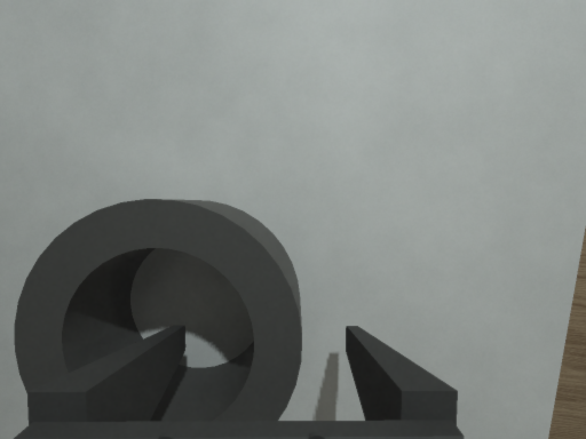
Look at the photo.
Prompt: Looking at this photo, what's the depth of pixel (337, 220)?
[1] 10.2 centimeters
[2] 15.9 centimeters
Response: [2] 15.9 centimeters

Prompt: Looking at this photo, what's the depth of pixel (284, 92)?
[1] 22.9 centimeters
[2] 33.7 centimeters
[3] 10.6 centimeters
[4] 15.5 centimeters
Response: [4] 15.5 centimeters

Prompt: Looking at this photo, what's the depth of pixel (546, 233)?
[1] 25.5 centimeters
[2] 40.9 centimeters
[3] 15.9 centimeters
Response: [3] 15.9 centimeters

Prompt: Looking at this photo, what's the depth of pixel (221, 183)?
[1] 7.9 centimeters
[2] 15.9 centimeters
Response: [2] 15.9 centimeters

Prompt: Looking at this photo, what's the depth of pixel (493, 144)?
[1] 15.6 centimeters
[2] 27.1 centimeters
[3] 47.0 centimeters
[4] 81.4 centimeters
Response: [1] 15.6 centimeters

Prompt: Looking at this photo, what's the depth of pixel (25, 146)?
[1] 23.6 centimeters
[2] 15.8 centimeters
[3] 35.3 centimeters
[4] 52.8 centimeters
Response: [2] 15.8 centimeters

